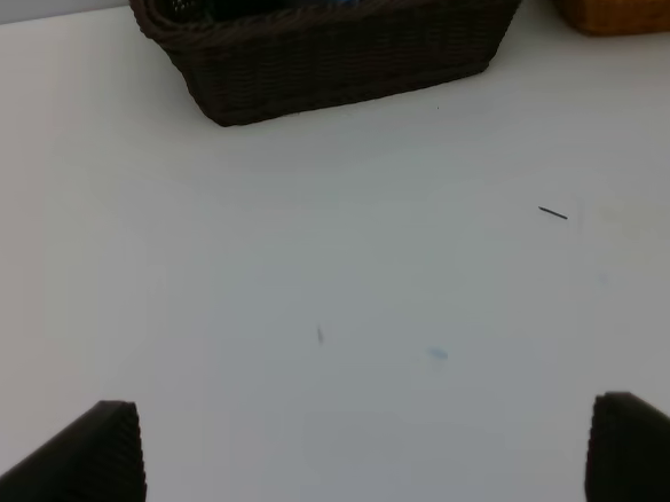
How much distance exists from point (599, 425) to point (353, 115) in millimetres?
453

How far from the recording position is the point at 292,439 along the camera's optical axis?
0.387 metres

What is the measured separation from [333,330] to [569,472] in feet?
0.507

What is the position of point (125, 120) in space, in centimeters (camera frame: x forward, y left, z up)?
(54.0, 16.1, 10.0)

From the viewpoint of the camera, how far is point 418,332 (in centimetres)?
42.8

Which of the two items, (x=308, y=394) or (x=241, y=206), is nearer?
(x=308, y=394)

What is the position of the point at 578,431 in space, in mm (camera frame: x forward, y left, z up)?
(389, -136, -101)

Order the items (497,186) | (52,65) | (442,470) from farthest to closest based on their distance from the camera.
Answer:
(52,65)
(497,186)
(442,470)

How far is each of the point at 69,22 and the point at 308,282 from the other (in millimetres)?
346

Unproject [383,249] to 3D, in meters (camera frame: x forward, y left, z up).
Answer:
(0.468, -0.033, 0.001)

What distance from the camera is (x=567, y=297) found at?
44.4 cm

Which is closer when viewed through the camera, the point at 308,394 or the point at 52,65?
the point at 308,394

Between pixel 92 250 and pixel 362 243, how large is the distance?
0.180 metres

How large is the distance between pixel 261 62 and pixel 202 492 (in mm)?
281

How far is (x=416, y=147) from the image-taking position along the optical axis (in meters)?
0.526

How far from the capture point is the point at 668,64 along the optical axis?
1.922 feet

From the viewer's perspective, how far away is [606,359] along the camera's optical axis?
0.417 m

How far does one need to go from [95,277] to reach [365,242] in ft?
0.583

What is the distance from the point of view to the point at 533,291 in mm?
447

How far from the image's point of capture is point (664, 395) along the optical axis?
403 mm

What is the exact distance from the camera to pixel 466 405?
39.9 centimetres

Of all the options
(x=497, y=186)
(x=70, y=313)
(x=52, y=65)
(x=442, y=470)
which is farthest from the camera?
(x=52, y=65)
